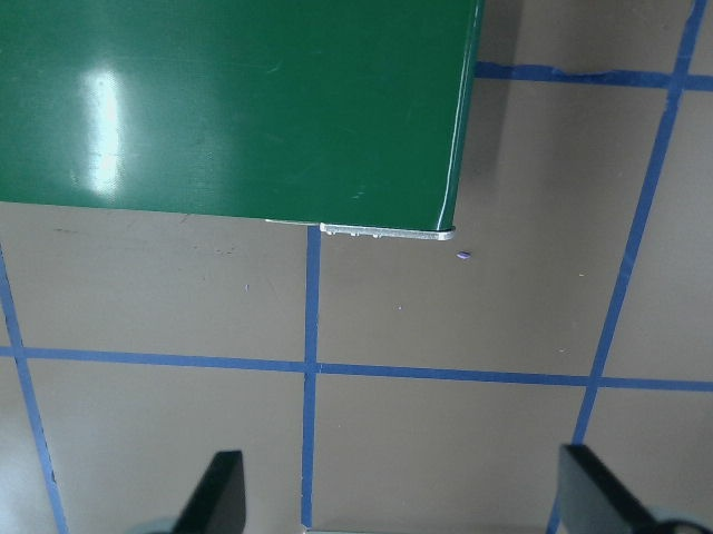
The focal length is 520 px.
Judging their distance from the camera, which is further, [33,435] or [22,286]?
[33,435]

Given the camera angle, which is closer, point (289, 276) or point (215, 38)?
point (215, 38)

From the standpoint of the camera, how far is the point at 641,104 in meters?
0.345

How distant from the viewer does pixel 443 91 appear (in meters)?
0.278

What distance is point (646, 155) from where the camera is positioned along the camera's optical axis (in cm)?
35.8

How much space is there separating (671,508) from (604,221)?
1.022 feet

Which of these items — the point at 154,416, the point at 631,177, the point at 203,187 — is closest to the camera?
the point at 203,187

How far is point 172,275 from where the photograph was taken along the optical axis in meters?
0.399

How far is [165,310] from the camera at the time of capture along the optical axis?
41.2cm

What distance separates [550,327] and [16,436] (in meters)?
0.480

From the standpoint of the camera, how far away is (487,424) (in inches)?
17.79

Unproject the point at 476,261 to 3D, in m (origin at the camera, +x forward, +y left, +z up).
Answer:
(0.391, -0.087, 0.003)

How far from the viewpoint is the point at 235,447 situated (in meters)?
0.466

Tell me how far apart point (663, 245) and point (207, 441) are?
1.347ft

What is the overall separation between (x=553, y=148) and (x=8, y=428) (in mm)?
516

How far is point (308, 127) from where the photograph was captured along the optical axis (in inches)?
11.22

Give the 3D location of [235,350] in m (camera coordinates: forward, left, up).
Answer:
(0.426, 0.104, -0.070)

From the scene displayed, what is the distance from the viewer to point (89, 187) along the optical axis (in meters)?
0.297

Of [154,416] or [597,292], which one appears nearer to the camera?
[597,292]

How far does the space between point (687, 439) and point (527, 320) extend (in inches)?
7.82

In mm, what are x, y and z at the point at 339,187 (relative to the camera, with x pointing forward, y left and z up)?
(296, 13, 45)

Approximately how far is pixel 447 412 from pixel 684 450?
220mm

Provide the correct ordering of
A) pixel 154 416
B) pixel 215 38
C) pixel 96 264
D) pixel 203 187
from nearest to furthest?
pixel 215 38 → pixel 203 187 → pixel 96 264 → pixel 154 416
